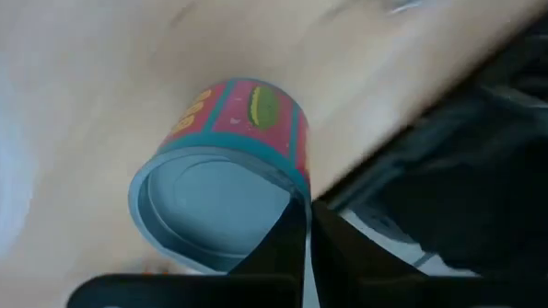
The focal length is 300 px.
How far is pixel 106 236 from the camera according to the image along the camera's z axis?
191mm

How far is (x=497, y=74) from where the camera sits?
192 mm

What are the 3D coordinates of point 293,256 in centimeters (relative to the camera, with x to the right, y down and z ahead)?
(0.4, 2.3, 6.5)

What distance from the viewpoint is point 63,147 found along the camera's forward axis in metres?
0.154

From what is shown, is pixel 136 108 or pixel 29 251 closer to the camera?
pixel 136 108

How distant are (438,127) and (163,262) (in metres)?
0.223

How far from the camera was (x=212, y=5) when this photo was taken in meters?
0.139

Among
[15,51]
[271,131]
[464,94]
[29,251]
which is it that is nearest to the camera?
[271,131]

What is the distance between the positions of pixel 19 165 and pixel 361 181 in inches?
8.28

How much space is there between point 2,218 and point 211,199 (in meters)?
0.138

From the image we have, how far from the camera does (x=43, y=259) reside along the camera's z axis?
18.8cm

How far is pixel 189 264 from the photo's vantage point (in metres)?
0.119

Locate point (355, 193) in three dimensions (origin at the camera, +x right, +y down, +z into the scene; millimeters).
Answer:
(62, 30, 228)

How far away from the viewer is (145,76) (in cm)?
14.8

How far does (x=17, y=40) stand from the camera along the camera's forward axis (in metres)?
0.127

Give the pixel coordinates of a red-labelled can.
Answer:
(227, 167)

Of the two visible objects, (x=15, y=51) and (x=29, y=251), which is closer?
(x=15, y=51)

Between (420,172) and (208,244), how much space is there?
0.170m
